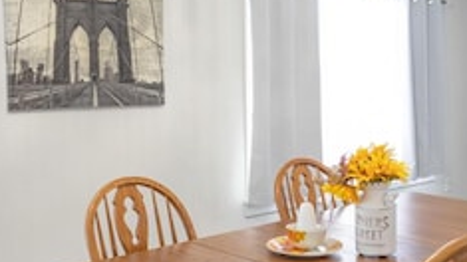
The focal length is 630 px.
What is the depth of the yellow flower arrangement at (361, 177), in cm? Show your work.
Edges: (324, 189), (400, 157)
True size: about 26.8 cm
Size in pixels = sqrt((400 - 324)^2 + (189 - 157)^2) = 82 px
Distance = focal length * true size / size in pixels = 630 * 26.8 / 82 = 205.9 cm
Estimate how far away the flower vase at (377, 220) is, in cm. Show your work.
Edges: (375, 183), (375, 257)
True size: about 24.5 cm
Size in pixels = 257 - 183 = 74 px
Distance = focal length * true size / size in pixels = 630 * 24.5 / 74 = 208.6 cm
